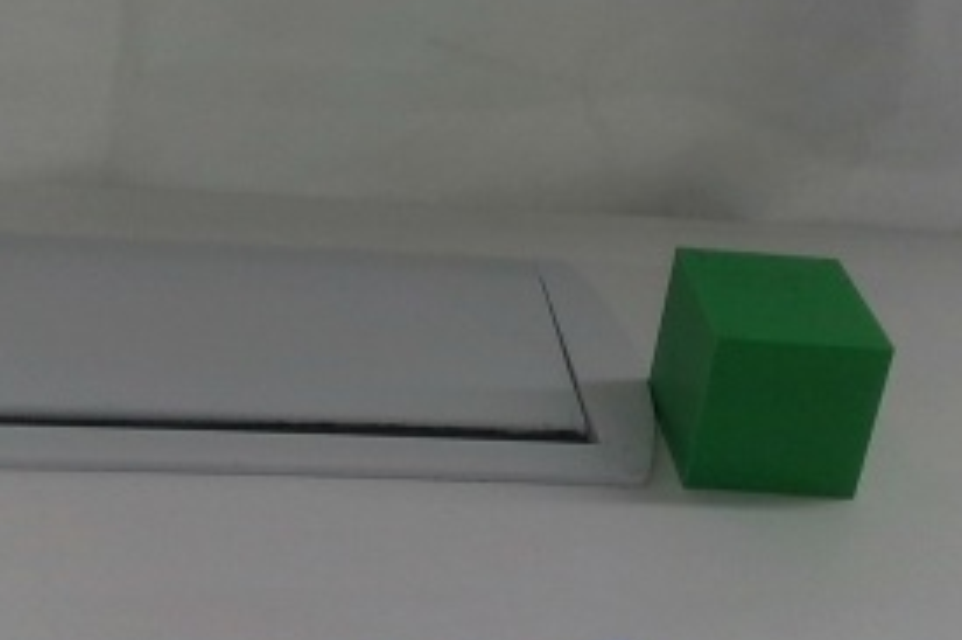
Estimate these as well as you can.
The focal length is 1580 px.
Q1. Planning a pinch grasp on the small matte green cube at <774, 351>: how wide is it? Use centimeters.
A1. Around 6cm.

